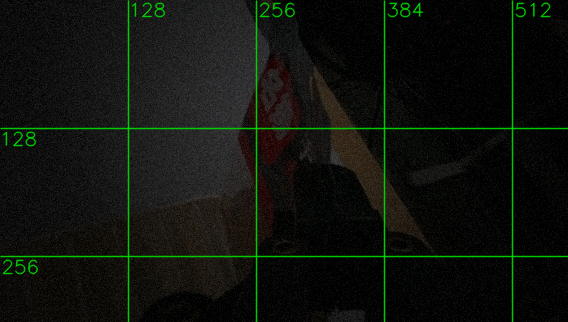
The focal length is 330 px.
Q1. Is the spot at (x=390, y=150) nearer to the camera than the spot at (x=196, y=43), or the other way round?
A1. The spot at (x=196, y=43)

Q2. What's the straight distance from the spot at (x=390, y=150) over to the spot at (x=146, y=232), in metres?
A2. 1.39 metres

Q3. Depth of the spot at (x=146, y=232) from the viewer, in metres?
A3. 0.26 metres

